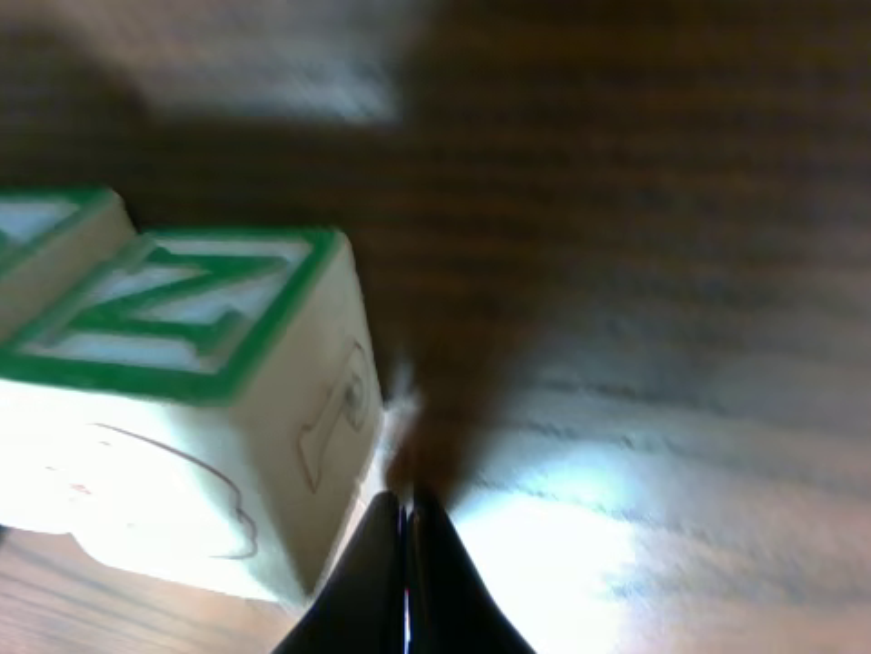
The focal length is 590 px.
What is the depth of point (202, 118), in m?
0.064
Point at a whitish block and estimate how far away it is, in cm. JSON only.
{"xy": [204, 420], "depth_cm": 4.9}
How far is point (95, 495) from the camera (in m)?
0.061
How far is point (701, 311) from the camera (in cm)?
6.2
